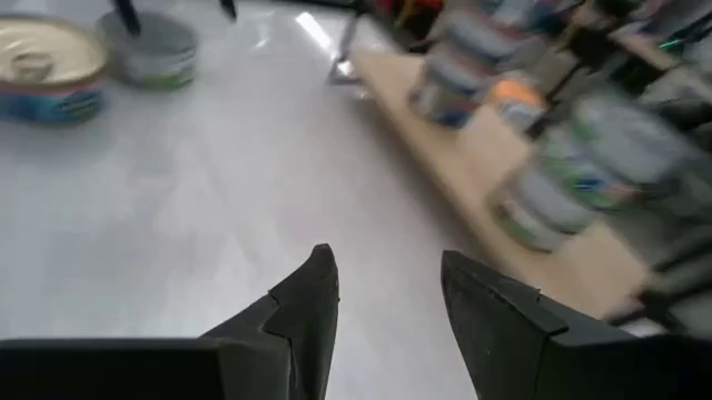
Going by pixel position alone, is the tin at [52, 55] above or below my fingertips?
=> above
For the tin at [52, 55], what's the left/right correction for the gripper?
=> left by 0.244 m
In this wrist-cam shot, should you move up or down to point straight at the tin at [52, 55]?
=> up
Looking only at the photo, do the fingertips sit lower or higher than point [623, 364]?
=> higher
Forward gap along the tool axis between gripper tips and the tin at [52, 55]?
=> 0.195 m
